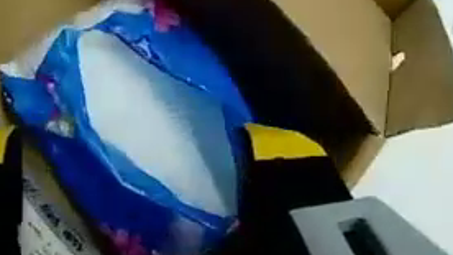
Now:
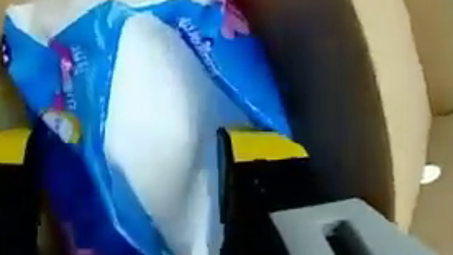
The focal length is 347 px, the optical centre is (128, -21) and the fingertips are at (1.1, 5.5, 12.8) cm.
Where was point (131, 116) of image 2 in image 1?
[108, 105]
